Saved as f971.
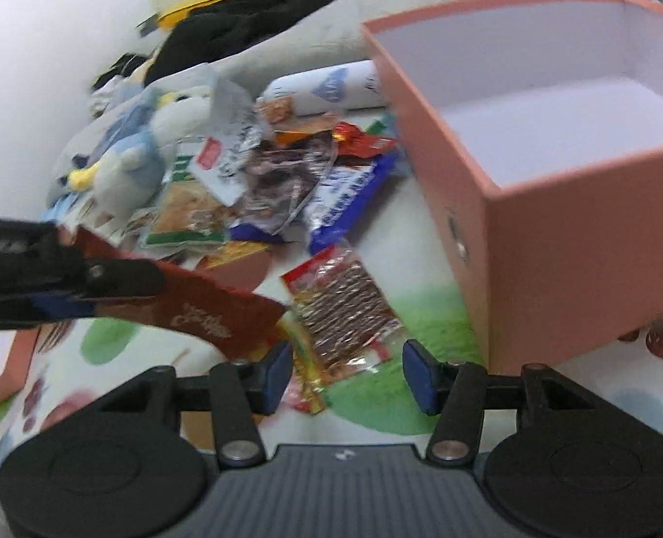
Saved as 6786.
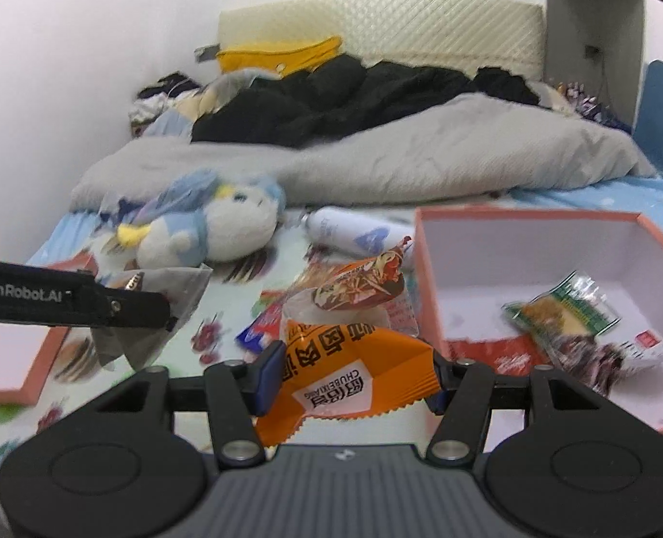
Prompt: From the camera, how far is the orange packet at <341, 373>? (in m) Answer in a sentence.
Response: The orange packet at <341, 373> has a depth from the camera of 0.119 m.

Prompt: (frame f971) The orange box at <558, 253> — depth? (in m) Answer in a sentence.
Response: The camera is separated from the orange box at <558, 253> by 0.092 m.

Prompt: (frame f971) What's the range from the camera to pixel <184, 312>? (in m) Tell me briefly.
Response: Pixel <184, 312> lies at roughly 0.185 m from the camera.

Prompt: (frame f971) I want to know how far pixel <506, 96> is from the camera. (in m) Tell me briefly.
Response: The camera sees pixel <506, 96> at a depth of 0.329 m.

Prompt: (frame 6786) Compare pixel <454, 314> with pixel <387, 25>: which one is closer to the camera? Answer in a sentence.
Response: The nearer to the camera, of pixel <454, 314> and pixel <387, 25>, is pixel <454, 314>.

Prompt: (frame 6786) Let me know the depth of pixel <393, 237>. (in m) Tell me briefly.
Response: The camera depth at pixel <393, 237> is 0.475 m.

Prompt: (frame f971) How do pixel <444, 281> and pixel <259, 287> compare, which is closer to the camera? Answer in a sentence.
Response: Of pixel <259, 287> and pixel <444, 281>, the one nearer the lens is pixel <444, 281>.

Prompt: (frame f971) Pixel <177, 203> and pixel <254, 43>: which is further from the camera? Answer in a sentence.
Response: Measured from the camera, the farther of pixel <177, 203> and pixel <254, 43> is pixel <254, 43>.

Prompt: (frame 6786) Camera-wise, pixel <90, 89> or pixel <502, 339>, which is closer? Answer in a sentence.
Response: When pixel <90, 89> and pixel <502, 339> are compared by distance to the camera, the closer is pixel <502, 339>.

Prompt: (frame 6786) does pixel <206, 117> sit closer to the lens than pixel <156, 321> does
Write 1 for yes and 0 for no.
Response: 0

